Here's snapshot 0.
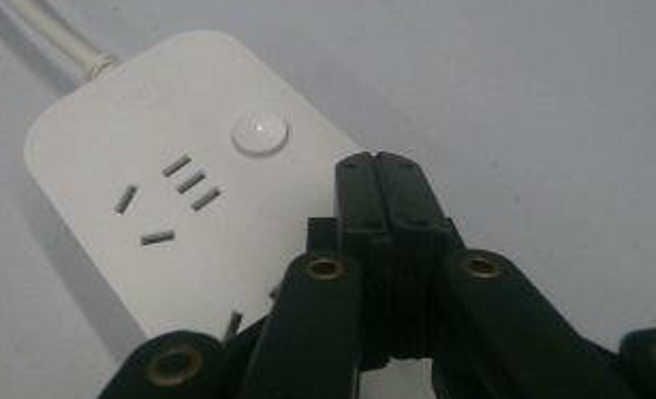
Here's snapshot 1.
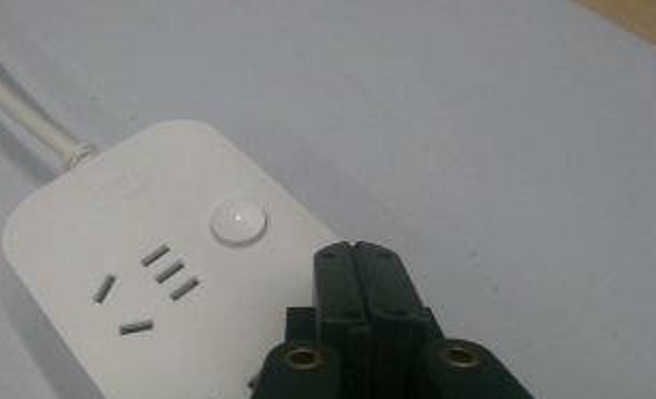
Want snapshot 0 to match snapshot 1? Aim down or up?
Up

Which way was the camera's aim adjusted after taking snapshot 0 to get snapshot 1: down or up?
Up

